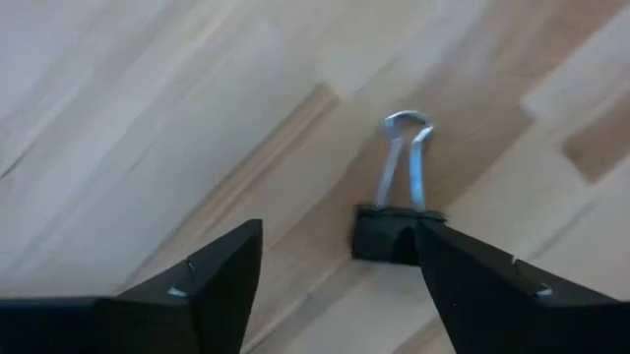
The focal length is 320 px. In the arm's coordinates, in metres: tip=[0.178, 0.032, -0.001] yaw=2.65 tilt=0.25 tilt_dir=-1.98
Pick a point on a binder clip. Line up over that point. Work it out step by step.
Binder clip: pixel (394, 218)
Where the gripper would land: (343, 222)
Gap right in the picture ≈ 0.020 m
Gap up in the picture ≈ 0.001 m
Picture right, in the arm's axes = (cos(yaw), sin(yaw)) = (cos(2.65), sin(2.65)) = (-0.882, 0.472)
Picture up, in the arm's axes = (-sin(yaw), cos(yaw)) = (-0.472, -0.882)
Move = gap right × picture right + gap up × picture up = 0.020 × (-0.882, 0.472) + 0.001 × (-0.472, -0.882) = (-0.018, 0.009) m
Target = tip + move = (0.178, 0.032) + (-0.018, 0.009) = (0.160, 0.041) m
Length of the move = √((-0.018)² + 0.009²) = 0.02012 m
Lined up before the move (within 0.02 m)? 0.02012 ≥ 0.02, so no
